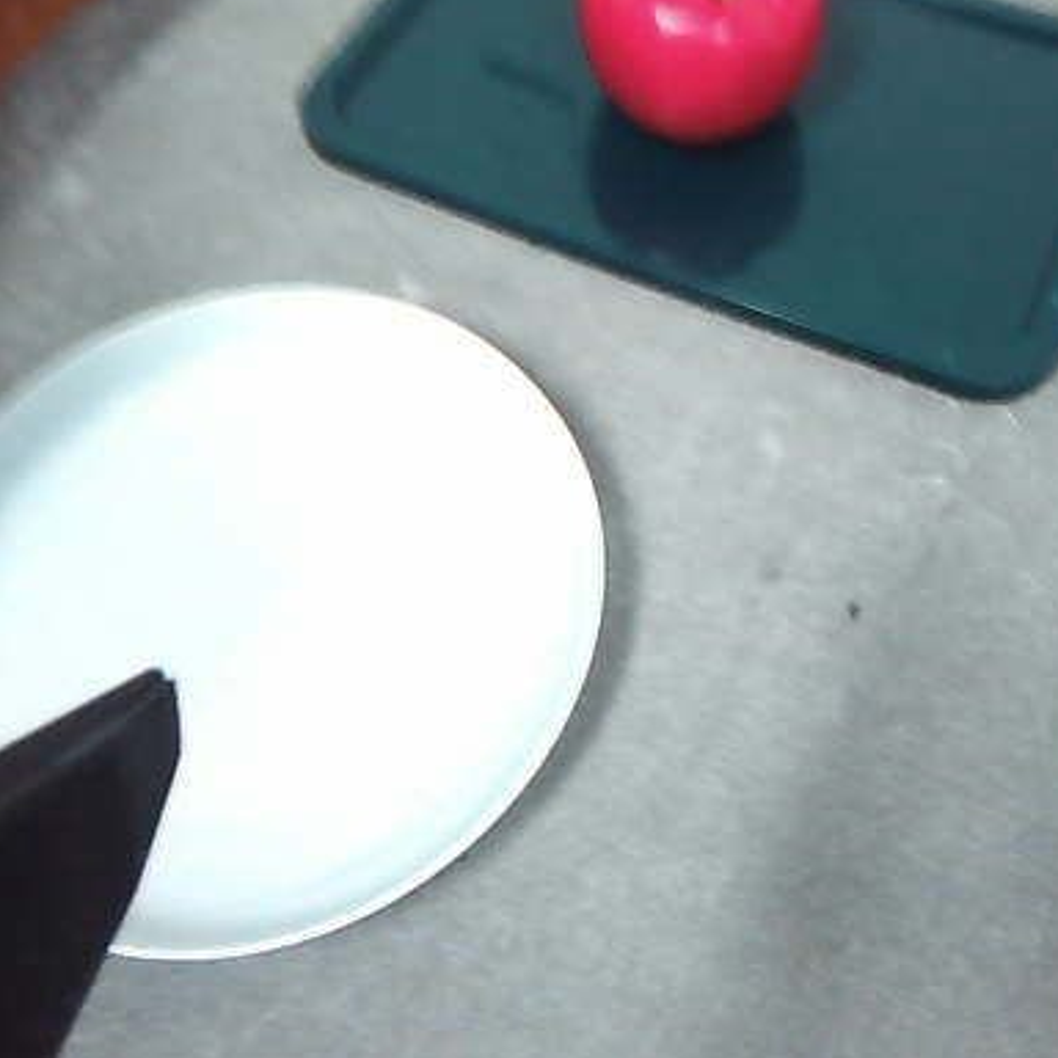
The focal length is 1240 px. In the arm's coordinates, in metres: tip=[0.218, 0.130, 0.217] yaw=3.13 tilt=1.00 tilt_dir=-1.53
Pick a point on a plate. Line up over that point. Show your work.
Plate: at (257, 610)
Where the gripper would land: (704, 1049)
Offset right in the image ≈ -0.117 m
Offset up in the image ≈ 0.105 m
Image right, in the arm's axes = (cos(yaw), sin(yaw)) = (cos(3.13), sin(3.13)) = (-1.000, 0.012)
Image up, in the arm's axes = (-sin(yaw), cos(yaw)) = (-0.012, -1.000)
Move = offset right * image right + offset up * image up = -0.117 * (-1.000, 0.012) + 0.105 * (-0.012, -1.000) = (0.116, -0.106) m
New position = tip + move = (0.218, 0.130) + (0.116, -0.106) = (0.334, 0.024) m
Distance to move = sqrt(0.116^2 + (-0.106)^2) = 0.157 m
Already lined up (within 0.02 m)? 0.157 >= 0.02, so no
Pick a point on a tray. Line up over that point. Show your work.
Tray: at (971, 166)
Where the gripper would land: (704, 1049)
Offset right in the image ≈ 0.097 m
Offset up in the image ≈ 0.260 m
Image right, in the arm's axes = (cos(yaw), sin(yaw)) = (cos(3.13), sin(3.13)) = (-1.000, 0.012)
Image up, in the arm's axes = (-sin(yaw), cos(yaw)) = (-0.012, -1.000)
Move = offset right * image right + offset up * image up = 0.097 * (-1.000, 0.012) + 0.260 * (-0.012, -1.000) = (-0.100, -0.259) m
New position = tip + move = (0.218, 0.130) + (-0.100, -0.259) = (0.118, -0.129) m
Distance to move = sqrt((-0.100)^2 + (-0.259)^2) = 0.278 m
Already lined up (within 0.02 m)? 0.278 >= 0.02, so no
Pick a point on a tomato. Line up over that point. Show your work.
Tomato: at (701, 1)
Where the gripper would land: (704, 1049)
Offset right in the image ≈ 0.010 m
Offset up in the image ≈ 0.265 m
Image right, in the arm's axes = (cos(yaw), sin(yaw)) = (cos(3.13), sin(3.13)) = (-1.000, 0.012)
Image up, in the arm's axes = (-sin(yaw), cos(yaw)) = (-0.012, -1.000)
Move = offset right * image right + offset up * image up = 0.010 * (-1.000, 0.012) + 0.265 * (-0.012, -1.000) = (-0.013, -0.265) m
New position = tip + move = (0.218, 0.130) + (-0.013, -0.265) = (0.205, -0.135) m
Distance to move = sqrt((-0.013)^2 + (-0.265)^2) = 0.265 m
Already lined up (within 0.02 m)? 0.265 >= 0.02, so no
